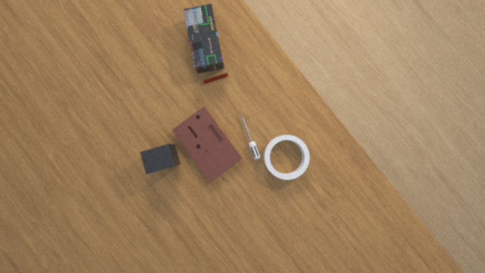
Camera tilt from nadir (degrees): 3°
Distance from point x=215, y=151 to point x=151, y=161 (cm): 13.5 cm
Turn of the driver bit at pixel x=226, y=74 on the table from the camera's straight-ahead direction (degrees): 73°
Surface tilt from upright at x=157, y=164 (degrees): 90°
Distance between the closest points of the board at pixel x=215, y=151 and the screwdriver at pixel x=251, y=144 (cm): 2.3 cm
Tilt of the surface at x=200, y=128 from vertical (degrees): 90°
